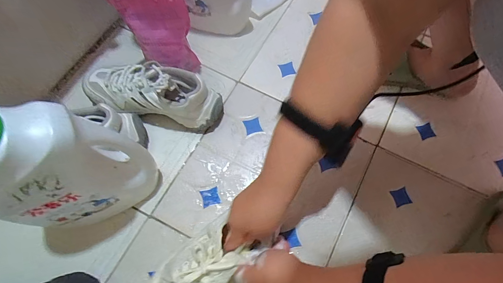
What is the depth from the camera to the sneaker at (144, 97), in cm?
49.0
